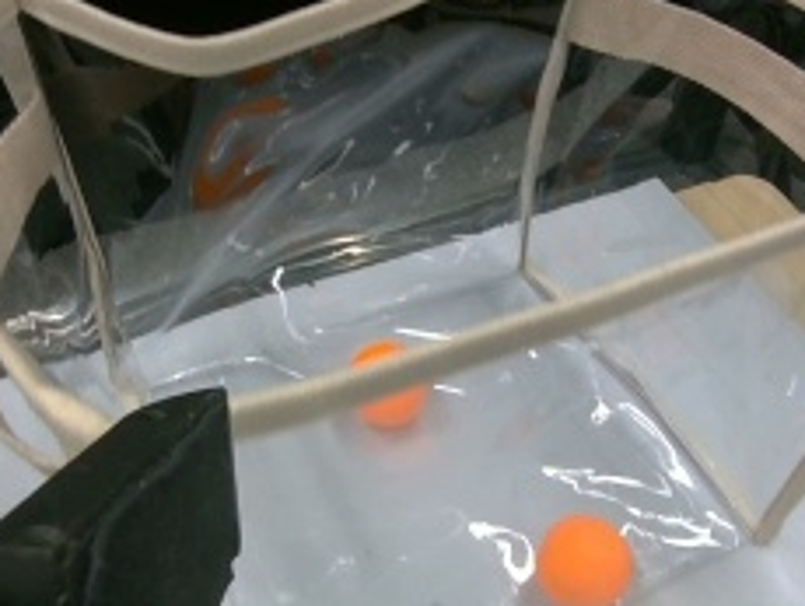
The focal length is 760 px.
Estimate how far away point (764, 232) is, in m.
0.168
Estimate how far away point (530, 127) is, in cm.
36.4
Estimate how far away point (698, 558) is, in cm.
34.8
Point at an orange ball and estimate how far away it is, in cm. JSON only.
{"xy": [586, 565], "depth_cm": 32.1}
